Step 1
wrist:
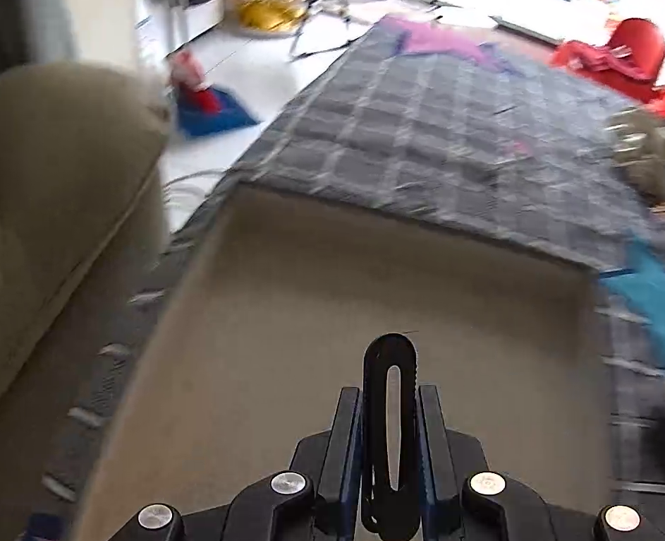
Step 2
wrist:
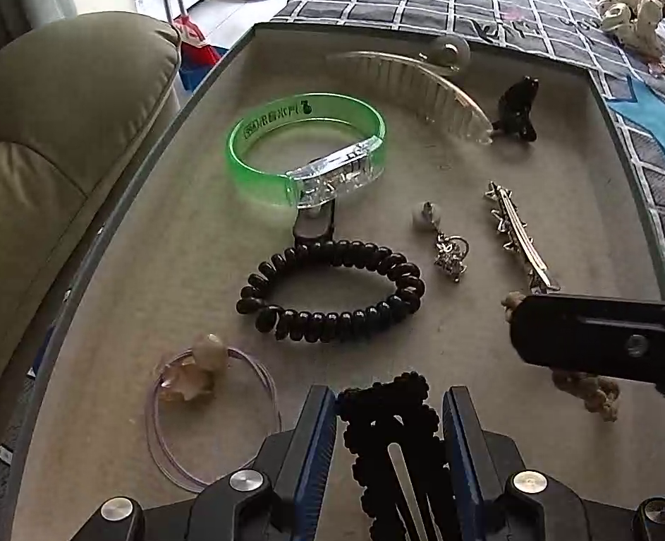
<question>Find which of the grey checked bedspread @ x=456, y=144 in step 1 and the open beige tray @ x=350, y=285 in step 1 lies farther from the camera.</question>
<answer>That's the grey checked bedspread.</answer>
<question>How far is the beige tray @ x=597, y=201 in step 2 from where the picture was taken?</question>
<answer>19.0 centimetres, roughly.</answer>
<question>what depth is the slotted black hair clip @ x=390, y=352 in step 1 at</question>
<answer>11.0 centimetres, roughly.</answer>
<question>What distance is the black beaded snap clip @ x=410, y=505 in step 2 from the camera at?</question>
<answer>Its depth is about 11.8 centimetres.</answer>
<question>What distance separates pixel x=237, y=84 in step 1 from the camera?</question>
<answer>Looks like 144.9 centimetres.</answer>
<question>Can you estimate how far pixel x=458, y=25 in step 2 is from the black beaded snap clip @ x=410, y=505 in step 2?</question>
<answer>It's about 34.2 centimetres.</answer>
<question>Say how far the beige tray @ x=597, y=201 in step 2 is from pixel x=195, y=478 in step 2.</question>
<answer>21.7 centimetres</answer>
